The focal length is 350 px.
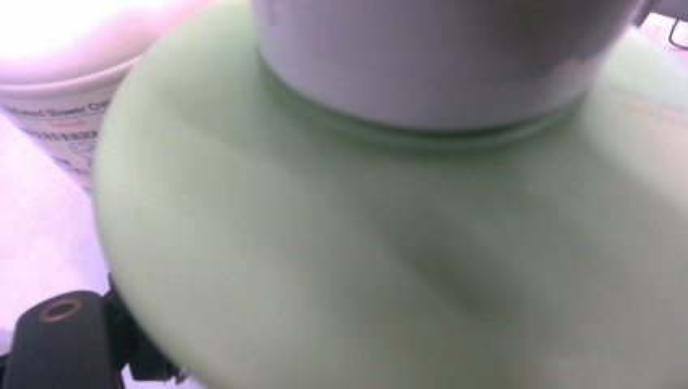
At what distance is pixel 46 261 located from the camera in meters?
0.233

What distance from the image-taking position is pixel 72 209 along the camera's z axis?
0.256 metres

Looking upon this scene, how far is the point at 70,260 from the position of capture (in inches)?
9.19

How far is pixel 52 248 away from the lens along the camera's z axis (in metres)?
0.238

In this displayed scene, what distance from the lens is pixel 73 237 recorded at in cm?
24.3

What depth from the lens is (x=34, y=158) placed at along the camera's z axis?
28.5 centimetres

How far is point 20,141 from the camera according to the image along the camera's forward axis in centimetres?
29.6

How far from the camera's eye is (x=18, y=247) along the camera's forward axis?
0.239 meters
